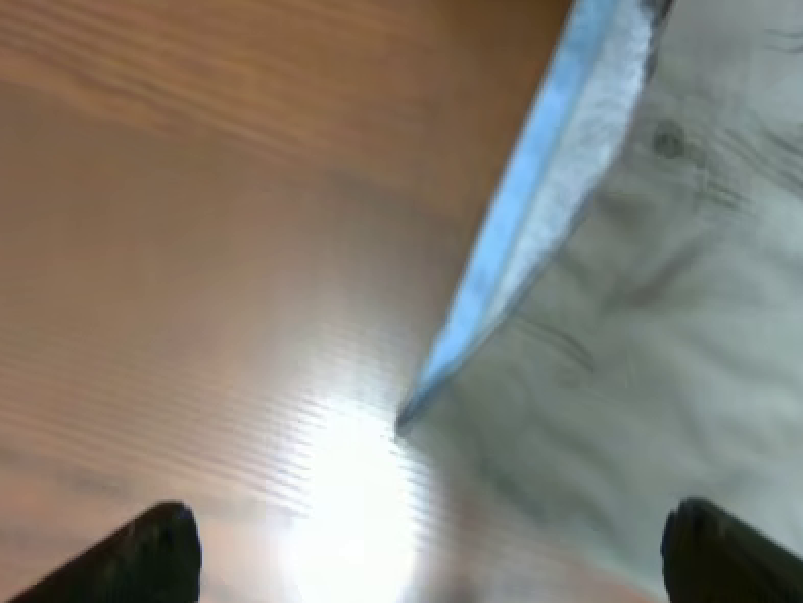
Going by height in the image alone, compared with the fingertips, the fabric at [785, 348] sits higher.
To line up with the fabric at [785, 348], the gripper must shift right.
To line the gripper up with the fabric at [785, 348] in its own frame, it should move 7.2 in to the right and 4.0 in down.
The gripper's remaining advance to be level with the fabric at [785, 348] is 8.9 in.
